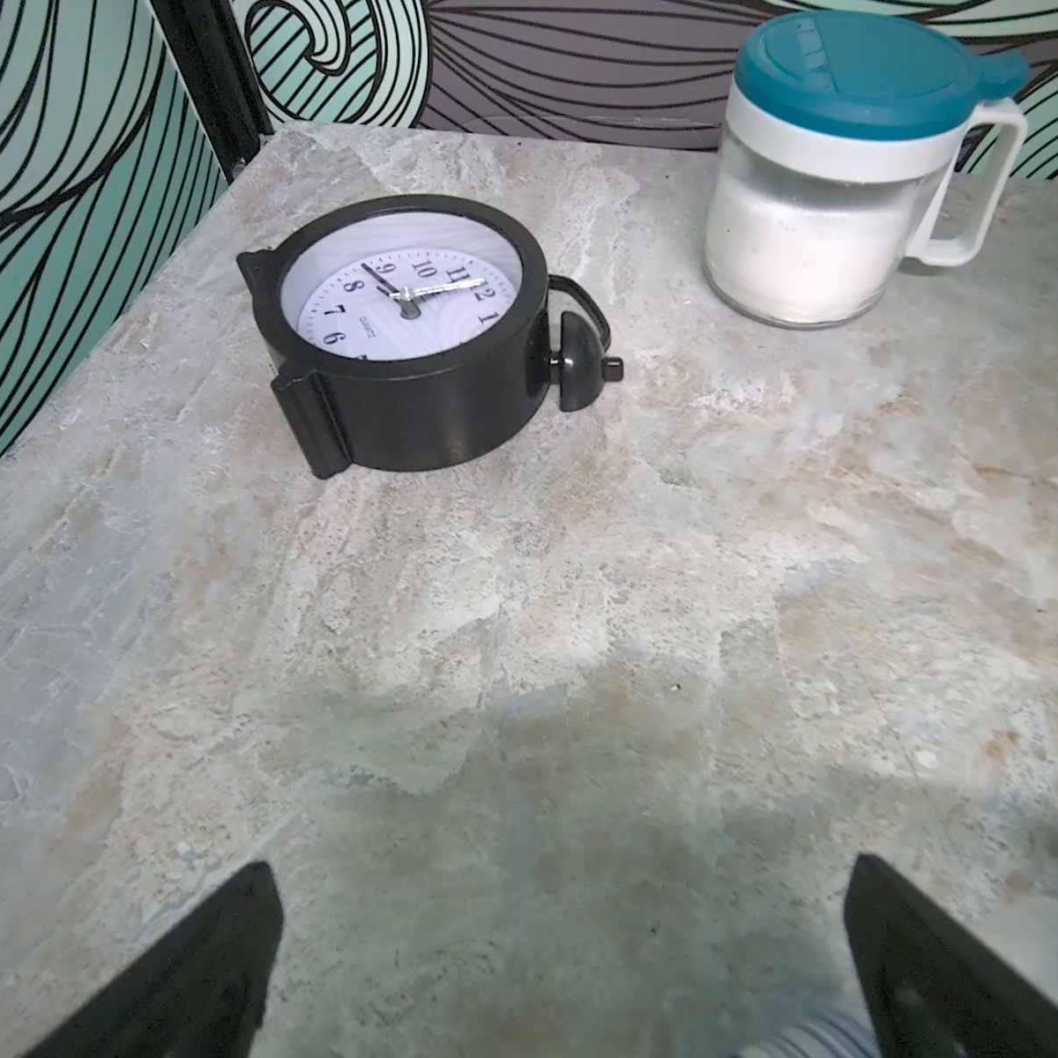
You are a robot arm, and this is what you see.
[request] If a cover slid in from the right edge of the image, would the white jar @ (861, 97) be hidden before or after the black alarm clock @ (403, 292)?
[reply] before
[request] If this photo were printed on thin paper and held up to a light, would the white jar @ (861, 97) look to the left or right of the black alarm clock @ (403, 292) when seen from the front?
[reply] right
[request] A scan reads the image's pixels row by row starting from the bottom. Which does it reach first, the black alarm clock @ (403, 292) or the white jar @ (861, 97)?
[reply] the black alarm clock
